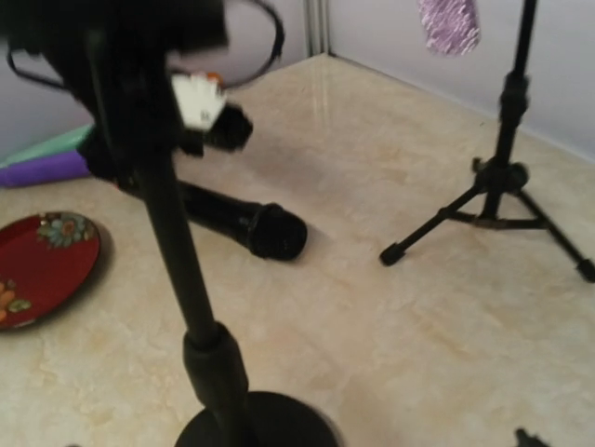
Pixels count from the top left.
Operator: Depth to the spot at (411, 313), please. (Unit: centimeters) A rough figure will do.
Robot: 37
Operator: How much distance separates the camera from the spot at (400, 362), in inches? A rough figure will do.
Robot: 13
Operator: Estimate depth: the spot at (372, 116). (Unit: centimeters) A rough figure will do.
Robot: 61
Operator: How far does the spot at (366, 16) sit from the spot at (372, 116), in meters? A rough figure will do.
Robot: 0.22
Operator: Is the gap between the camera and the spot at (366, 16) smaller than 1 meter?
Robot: yes
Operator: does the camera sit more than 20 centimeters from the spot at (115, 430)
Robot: yes
